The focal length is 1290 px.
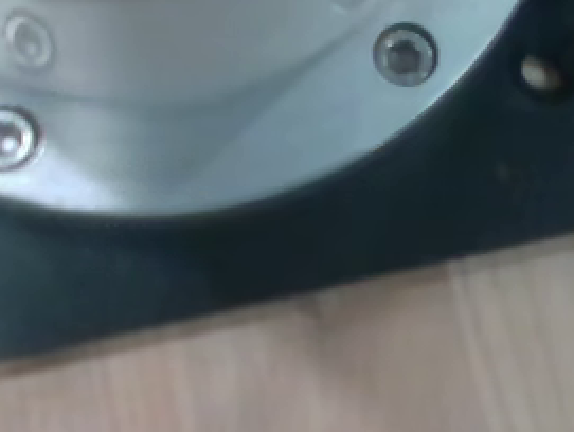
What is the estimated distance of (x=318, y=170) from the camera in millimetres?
165

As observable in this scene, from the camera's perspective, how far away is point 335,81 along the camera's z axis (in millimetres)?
149

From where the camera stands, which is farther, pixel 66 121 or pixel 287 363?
pixel 287 363

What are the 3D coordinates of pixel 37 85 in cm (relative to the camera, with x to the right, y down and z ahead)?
(-2.6, -1.4, 13.9)

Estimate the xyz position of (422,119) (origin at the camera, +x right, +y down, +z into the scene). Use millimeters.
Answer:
(18, -13, 169)

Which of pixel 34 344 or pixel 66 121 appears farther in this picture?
pixel 34 344

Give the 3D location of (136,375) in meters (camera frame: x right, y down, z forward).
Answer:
(-0.022, 0.023, 0.186)

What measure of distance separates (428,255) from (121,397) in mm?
49

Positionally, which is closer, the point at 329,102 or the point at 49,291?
the point at 329,102

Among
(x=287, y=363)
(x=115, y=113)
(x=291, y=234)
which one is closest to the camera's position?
(x=115, y=113)

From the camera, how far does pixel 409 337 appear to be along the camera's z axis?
0.19 m

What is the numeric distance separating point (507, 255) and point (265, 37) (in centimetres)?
8.2

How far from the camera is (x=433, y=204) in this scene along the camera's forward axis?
17.0cm

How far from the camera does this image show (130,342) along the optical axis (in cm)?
18.6

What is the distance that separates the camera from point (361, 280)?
176 millimetres

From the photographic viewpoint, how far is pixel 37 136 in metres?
0.16

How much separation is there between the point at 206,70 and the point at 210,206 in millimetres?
40

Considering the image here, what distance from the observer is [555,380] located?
188 millimetres

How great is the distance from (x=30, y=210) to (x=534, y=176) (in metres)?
0.07

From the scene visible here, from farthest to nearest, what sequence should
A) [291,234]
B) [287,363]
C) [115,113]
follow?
[287,363] → [291,234] → [115,113]

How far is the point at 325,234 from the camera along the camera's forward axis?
0.17 m
